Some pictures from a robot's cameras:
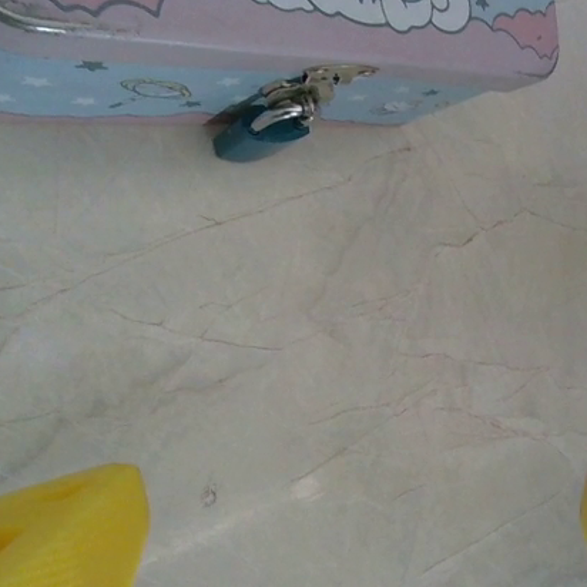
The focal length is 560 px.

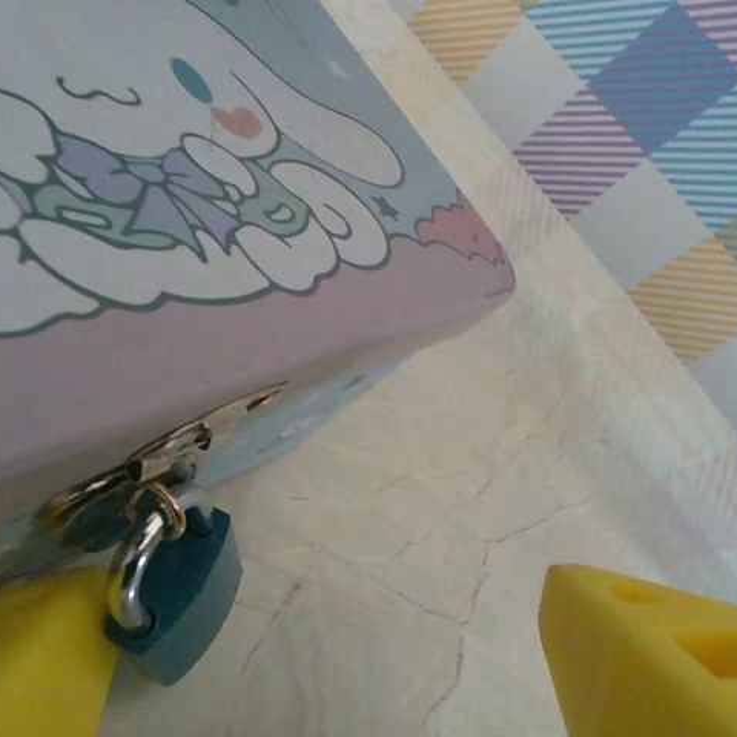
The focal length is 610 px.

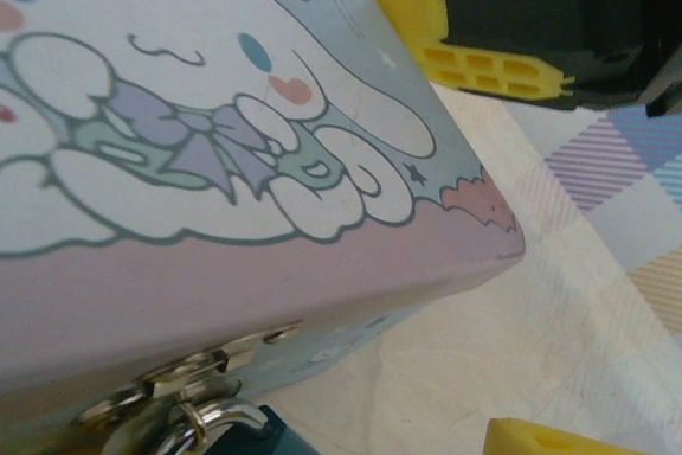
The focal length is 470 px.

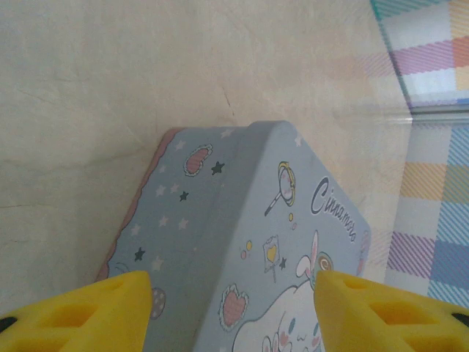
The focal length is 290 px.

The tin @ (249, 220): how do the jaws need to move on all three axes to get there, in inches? 0.3 inches to the right, 0.4 inches up and 0.9 inches forward to reach the tin @ (249, 220).
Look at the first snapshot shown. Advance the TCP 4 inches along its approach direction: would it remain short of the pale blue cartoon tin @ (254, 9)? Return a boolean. false
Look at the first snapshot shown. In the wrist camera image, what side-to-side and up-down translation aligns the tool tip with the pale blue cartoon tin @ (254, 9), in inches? 0.9 inches to the left and 2.9 inches up in the tool frame.
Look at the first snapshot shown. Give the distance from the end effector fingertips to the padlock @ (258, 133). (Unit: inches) Distance is 4.8 inches.
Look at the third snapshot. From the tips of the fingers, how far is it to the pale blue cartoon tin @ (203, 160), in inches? 2.5 inches, roughly.
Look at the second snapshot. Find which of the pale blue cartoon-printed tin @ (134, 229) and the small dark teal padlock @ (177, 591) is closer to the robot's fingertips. The small dark teal padlock is nearest.
